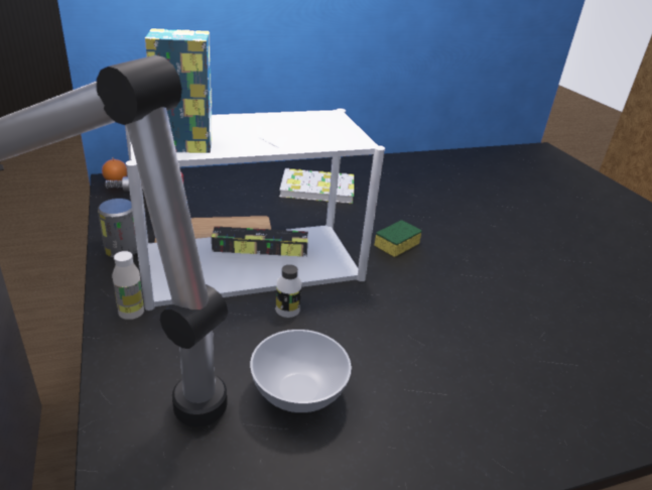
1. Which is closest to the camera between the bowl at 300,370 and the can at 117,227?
The bowl.
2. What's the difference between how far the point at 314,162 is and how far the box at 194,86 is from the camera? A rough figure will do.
31 inches.
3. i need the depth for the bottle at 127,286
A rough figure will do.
37 inches.
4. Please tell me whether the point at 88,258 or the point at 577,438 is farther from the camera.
The point at 88,258.
